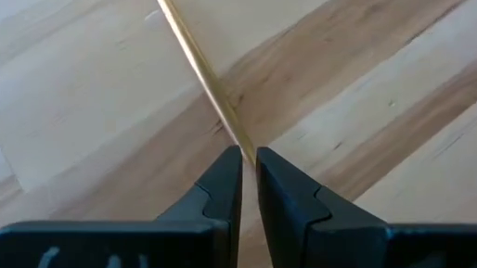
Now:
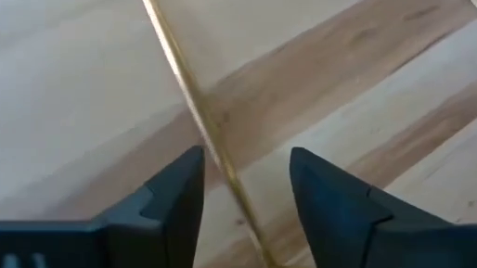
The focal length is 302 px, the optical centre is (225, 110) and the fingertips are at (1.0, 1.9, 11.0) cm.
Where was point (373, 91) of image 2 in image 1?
[388, 63]
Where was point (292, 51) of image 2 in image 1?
[301, 31]
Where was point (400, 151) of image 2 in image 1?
[419, 121]
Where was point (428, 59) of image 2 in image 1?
[445, 26]
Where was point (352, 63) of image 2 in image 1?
[363, 37]
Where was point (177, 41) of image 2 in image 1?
[189, 29]
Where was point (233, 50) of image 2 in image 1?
[242, 34]
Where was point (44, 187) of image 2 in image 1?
[73, 175]
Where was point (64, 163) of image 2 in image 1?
[90, 152]
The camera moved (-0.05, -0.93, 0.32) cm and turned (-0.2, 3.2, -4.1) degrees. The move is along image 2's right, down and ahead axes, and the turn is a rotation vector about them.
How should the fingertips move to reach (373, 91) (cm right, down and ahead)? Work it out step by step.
Same point in image 1: (388, 63)
Lens distortion: small
With the camera's turn undone = (388, 63) rotated by (0.2, -3.2, 4.1) degrees = (370, 74)
Disparity in y = 74 - 91 = -17 px
Pixels from centre = 74 - 110 = -36 px
Depth = (focal length · move down - pixels from centre · move ahead) / disparity = (302 · (-0.93) - (-36) · 0.32) / (-17) = (-280.86 - (-11.52)) / (-17) = -269.34 / (-17) = 15.8 cm
Right of the camera = (x - centre x) · depth / focal length = (373 - 225) · 15.8 / 302 = 7.7 cm
Down from the camera = (y - centre y) · depth / focal length = (91 - 110) · 15.8 / 302 = -1.0 cm
From the fingertips = (right, down, depth) - fingertips = (7.7, -1.0, 15.8) - (1.0, 1.9, 11.0) = (6.7, -2.9, 4.8) cm
Would closing now pinch that exact spot? no
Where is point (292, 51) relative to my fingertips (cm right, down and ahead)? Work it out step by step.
Same point in image 1: (301, 31)
Lens distortion: small
With the camera's turn undone = (301, 31) rotated by (0.2, -3.2, 4.1) degrees = (289, 36)
Disparity in y = 36 - 51 = -15 px
Pixels from centre = 36 - 110 = -74 px
Depth = (focal length · move down - pixels from centre · move ahead) / disparity = (302 · (-0.93) - (-74) · 0.32) / (-15) = (-280.86 - (-23.68)) / (-15) = -257.18 / (-15) = 17.1 cm
Right of the camera = (x - centre x) · depth / focal length = (292 - 225) · 17.1 / 302 = 3.8 cm
Down from the camera = (y - centre y) · depth / focal length = (51 - 110) · 17.1 / 302 = -3.3 cm
From the fingertips = (right, down, depth) - fingertips = (3.8, -3.3, 17.1) - (1.0, 1.9, 11.0) = (2.8, -5.2, 6.1) cm
Would closing now pinch that exact spot? no
